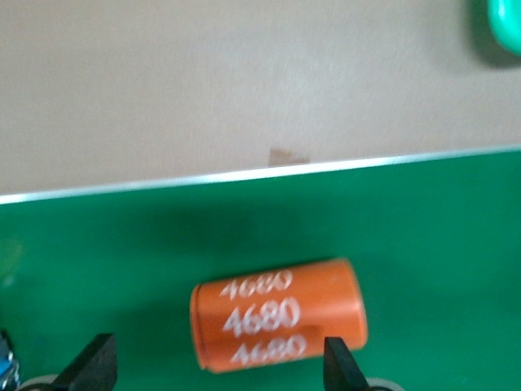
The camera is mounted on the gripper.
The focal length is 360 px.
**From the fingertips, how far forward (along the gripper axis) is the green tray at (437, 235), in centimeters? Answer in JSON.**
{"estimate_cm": 3.0}

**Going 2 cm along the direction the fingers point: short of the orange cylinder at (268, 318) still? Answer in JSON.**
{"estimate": false}

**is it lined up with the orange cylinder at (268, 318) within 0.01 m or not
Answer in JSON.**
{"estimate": false}

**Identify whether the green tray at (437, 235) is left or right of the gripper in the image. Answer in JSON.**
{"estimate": "right"}

